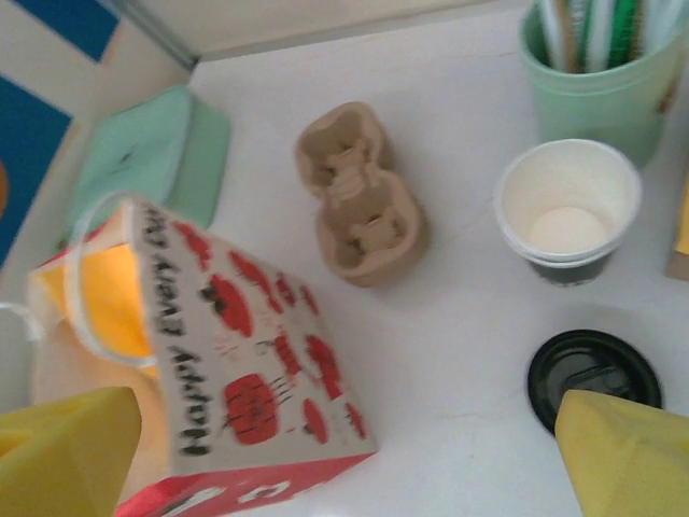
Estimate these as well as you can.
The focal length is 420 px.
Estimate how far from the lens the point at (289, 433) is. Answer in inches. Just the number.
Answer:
12.0
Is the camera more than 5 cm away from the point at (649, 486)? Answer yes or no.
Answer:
yes
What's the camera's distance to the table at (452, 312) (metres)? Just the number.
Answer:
0.429
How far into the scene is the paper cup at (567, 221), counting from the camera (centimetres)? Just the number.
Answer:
36.2
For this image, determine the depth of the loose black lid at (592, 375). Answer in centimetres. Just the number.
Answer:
32.8
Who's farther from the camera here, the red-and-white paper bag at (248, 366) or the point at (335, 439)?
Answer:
point at (335, 439)
